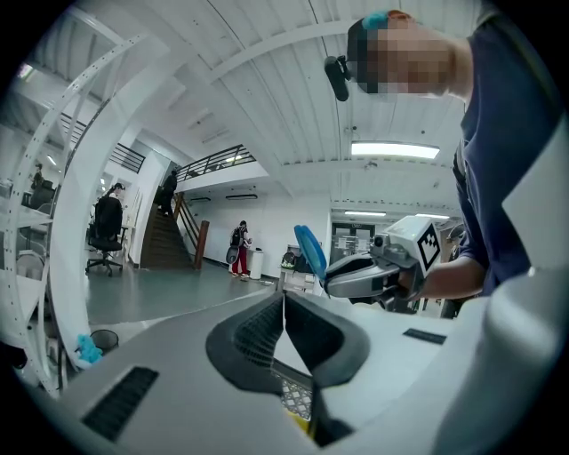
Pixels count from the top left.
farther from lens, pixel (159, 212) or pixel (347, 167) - Pixel (159, 212).
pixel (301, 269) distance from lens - 291 cm.
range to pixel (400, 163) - 180 cm.
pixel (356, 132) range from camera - 154 cm.
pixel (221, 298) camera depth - 173 cm.
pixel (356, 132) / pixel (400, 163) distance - 110 cm.
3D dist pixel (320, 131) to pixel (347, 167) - 83 cm.
